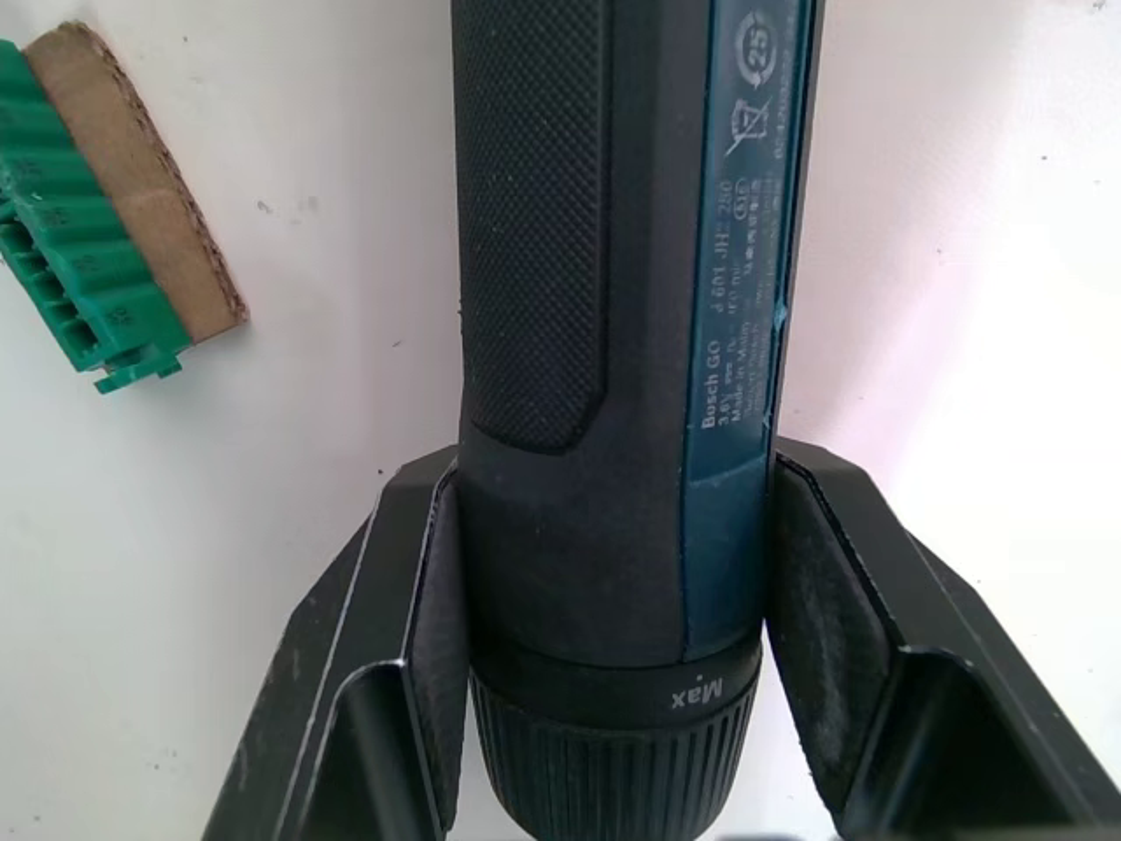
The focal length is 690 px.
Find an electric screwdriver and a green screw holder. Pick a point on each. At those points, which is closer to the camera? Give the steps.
Electric screwdriver: at (633, 144), depth ~ 6.1 cm
Green screw holder: at (67, 249), depth ~ 10.0 cm
Compare the depths: 6.1 < 10.0
Closer: electric screwdriver
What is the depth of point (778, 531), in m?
0.081
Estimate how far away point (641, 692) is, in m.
0.077
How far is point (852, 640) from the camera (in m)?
0.064
